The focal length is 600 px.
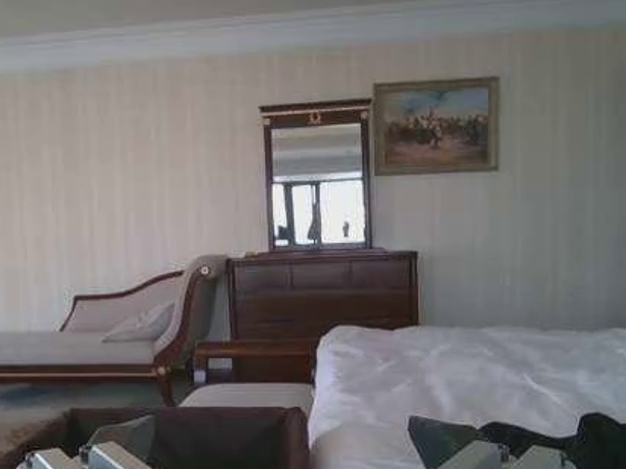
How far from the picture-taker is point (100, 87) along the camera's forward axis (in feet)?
12.733

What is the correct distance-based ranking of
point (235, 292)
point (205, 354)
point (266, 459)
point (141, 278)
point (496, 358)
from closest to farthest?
point (266, 459) < point (496, 358) < point (205, 354) < point (235, 292) < point (141, 278)

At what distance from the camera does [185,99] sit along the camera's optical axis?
3.891m

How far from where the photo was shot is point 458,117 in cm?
390.7

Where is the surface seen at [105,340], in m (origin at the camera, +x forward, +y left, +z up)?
(3.227, 1.168, -0.593)

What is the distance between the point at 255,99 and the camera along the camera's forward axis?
3.899m

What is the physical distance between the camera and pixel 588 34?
3930 millimetres

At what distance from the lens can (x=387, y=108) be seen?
3.905m

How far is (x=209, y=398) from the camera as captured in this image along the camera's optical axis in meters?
1.788

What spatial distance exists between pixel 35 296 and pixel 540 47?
3.578 meters

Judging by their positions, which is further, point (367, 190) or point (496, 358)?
point (367, 190)

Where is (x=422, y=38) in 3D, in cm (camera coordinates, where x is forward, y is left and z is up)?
(392.2, -66.1, 120.2)

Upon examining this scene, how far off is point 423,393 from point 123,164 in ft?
10.331

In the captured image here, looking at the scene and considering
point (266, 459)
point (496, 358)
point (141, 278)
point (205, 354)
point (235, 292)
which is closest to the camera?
point (266, 459)

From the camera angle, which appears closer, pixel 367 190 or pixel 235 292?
pixel 235 292

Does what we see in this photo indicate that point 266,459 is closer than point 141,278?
Yes

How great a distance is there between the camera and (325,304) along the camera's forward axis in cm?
343.6

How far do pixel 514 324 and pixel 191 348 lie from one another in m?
2.032

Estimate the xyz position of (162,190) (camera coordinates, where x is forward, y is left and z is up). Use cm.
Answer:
(386.9, 98.2, 28.7)

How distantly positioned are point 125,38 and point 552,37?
2.664 meters

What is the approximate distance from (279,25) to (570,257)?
2325 millimetres

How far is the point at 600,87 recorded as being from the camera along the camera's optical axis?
3919 millimetres

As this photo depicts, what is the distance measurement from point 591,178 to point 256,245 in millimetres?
2100
